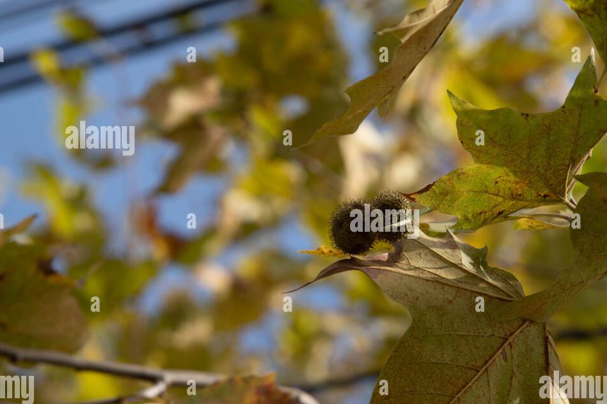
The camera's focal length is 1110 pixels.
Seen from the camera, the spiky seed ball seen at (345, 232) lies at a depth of 52.4cm.
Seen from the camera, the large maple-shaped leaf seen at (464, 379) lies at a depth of 54.8cm.
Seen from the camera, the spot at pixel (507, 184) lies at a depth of 55.1cm.
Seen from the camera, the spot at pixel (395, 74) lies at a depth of 50.9cm.
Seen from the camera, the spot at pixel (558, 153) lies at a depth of 54.2cm.
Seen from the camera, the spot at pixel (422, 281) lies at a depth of 54.9cm.
